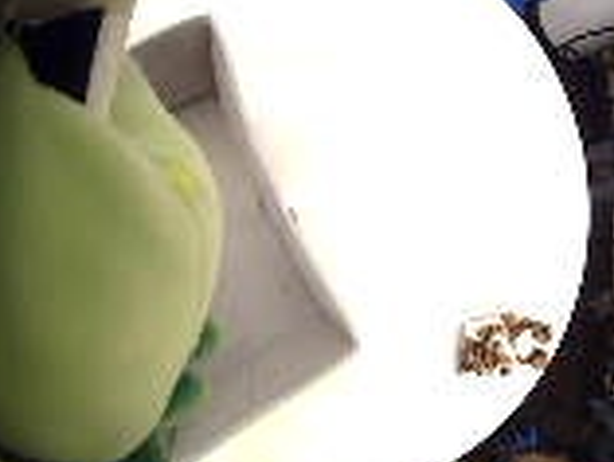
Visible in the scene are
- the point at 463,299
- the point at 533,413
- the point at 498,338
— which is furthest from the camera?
the point at 533,413

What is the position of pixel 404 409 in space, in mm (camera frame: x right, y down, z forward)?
(132, 288, 405)

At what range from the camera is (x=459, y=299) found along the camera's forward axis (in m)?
0.423

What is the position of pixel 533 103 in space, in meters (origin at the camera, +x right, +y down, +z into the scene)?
(0.462, -0.290, 0.459)

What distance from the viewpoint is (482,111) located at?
0.443 meters

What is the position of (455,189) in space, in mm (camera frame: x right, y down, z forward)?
(238, -70, 430)

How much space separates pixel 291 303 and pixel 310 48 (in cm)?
36.1

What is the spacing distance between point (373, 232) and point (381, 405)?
0.267 metres

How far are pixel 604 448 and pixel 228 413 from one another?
1.824 m

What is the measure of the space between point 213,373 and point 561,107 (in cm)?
86.5

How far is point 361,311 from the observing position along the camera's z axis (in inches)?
16.02

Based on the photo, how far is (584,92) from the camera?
1.423 meters

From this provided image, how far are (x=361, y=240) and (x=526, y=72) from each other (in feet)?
1.751

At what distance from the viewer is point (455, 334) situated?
420 mm

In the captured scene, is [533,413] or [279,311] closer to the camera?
[279,311]

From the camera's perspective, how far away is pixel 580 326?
1.287m

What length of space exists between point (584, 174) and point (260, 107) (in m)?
0.726

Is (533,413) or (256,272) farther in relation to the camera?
(533,413)

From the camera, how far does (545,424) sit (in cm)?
122.3

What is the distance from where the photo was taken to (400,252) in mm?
416

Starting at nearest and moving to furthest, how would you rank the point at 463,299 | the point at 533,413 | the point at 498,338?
the point at 498,338
the point at 463,299
the point at 533,413

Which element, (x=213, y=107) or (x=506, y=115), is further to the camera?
(x=506, y=115)

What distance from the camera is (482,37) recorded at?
0.449 metres
